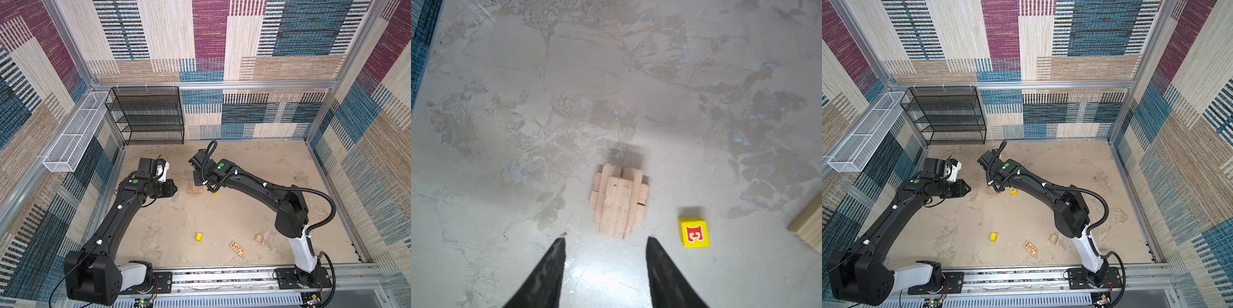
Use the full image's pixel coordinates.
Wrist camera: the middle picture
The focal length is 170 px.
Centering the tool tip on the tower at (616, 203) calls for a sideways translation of 13 mm right.
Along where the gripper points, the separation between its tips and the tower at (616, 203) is 87 mm.
